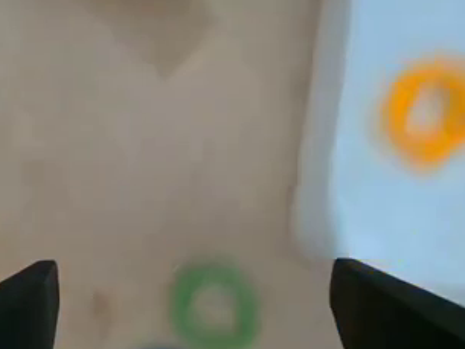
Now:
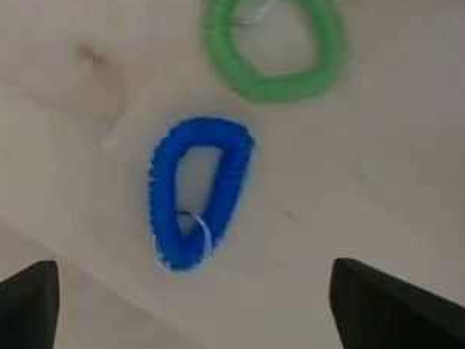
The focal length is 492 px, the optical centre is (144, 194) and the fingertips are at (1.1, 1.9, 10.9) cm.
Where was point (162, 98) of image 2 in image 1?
[133, 334]
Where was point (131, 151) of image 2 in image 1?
out of view
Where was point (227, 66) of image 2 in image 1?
[180, 323]
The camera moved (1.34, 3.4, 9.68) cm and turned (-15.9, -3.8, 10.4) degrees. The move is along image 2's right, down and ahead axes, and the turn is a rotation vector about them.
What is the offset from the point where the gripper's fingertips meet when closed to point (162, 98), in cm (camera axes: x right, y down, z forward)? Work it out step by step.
Match in image 1: (133, 334)
Lens distortion: small
Corrected for the turn = (133, 334) rotated by (15.9, 3.8, -10.4) degrees = (178, 191)
Parallax in y = 191 − 98 = 93 px
Pixels from centre = 191 − 194 = -3 px
Depth = (focal length × move down − pixels from centre × move ahead) ÷ parallax = (492 × 3.4 − (-3) × 9.68) ÷ 93 = (1672.8 − (-29.04)) ÷ 93 = 1701.84 ÷ 93 = 18.3 cm
Right of the camera = (x − centre x) × depth ÷ focal length = (162 − 144) × 18.3 ÷ 492 = 0.7 cm
Down from the camera = (y − centre y) × depth ÷ focal length = (98 − 194) × 18.3 ÷ 492 = -3.6 cm
Offset = (right, down, depth) − fingertips = (0.7, -3.6, 18.3) − (1.1, 1.9, 10.9) = (-0.4, -5.5, 7.4) cm
Between the fingers? no
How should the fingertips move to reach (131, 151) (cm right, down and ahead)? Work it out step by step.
Match in image 1: out of view, so can't triangulate
Estimated depth ≈ 18.2 cm
Right of the camera = (x − centre x) × depth ÷ focal length = (131 − 144) × 18.2 ÷ 492 = -0.5 cm
Down from the camera = (y − centre y) × depth ÷ focal length = (151 − 194) × 18.2 ÷ 492 = -1.6 cm
Offset = (right, down, depth) − fingertips = (-0.5, -1.6, 18.2) − (1.1, 1.9, 10.9) = (-1.6, -3.5, 7.3) cm
Between the fingers? no
